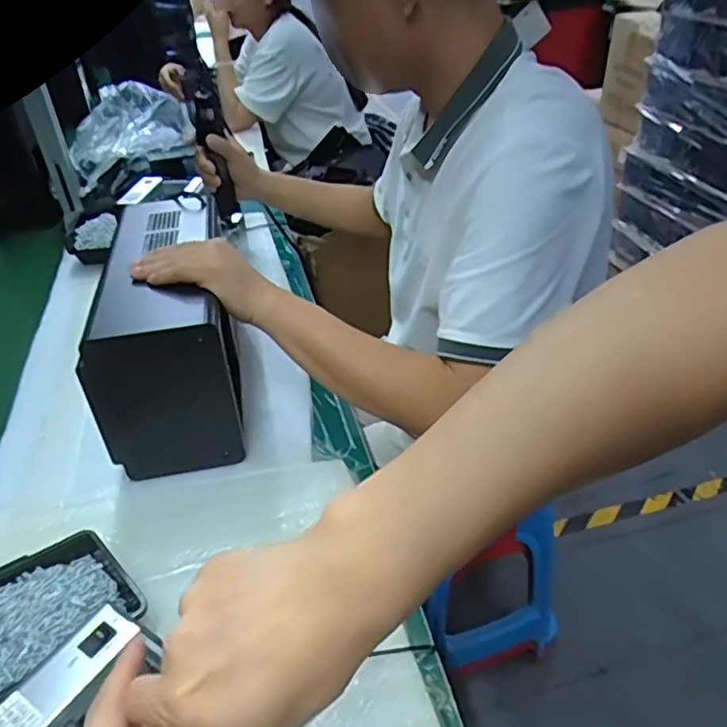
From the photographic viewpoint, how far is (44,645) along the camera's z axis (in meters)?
0.484

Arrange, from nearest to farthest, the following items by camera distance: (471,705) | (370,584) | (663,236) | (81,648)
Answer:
(370,584), (81,648), (471,705), (663,236)

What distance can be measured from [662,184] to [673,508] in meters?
1.122

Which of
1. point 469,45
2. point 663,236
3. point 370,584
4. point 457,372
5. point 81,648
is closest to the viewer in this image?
point 370,584

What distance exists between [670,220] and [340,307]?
135.5cm

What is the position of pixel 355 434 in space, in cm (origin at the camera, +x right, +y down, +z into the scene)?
(-1.0, 8.7, 74.9)

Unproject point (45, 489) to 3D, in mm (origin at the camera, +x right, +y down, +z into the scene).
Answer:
(-358, 142, 689)

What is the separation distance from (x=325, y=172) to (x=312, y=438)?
84.2 cm

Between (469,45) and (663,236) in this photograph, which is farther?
(663,236)

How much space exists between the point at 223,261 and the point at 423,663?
1.429 feet

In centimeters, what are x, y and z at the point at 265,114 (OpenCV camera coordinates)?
(-30.5, -77.5, 190.4)

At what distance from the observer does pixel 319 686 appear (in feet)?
0.855

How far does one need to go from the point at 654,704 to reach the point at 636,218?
156.5cm

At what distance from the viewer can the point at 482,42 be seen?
66.2 centimetres

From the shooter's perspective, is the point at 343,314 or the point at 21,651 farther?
the point at 343,314

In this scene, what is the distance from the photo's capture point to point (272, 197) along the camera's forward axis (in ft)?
3.551

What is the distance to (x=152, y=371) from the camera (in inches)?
24.46

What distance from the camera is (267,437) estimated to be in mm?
737

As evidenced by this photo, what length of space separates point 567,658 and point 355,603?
3.976 ft

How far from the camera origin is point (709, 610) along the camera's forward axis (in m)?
1.365

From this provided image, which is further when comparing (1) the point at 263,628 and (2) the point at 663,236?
(2) the point at 663,236

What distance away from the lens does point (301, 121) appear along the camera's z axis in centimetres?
197.0

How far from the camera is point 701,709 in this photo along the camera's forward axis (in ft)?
4.139
